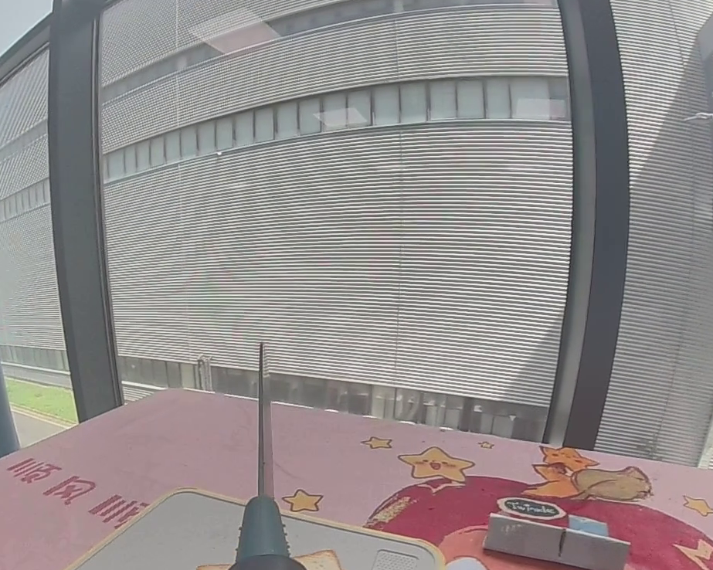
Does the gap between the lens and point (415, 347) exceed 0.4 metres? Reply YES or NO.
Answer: YES
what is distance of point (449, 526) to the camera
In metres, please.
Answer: 0.306 metres, roughly.
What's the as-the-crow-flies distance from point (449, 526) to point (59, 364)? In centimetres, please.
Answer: I'd say 173.9 centimetres.
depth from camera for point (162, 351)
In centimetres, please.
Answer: Somewhere near 122.3 centimetres.
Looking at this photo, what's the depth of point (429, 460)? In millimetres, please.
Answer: Its depth is about 431 millimetres.
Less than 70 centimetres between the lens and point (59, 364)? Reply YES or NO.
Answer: NO
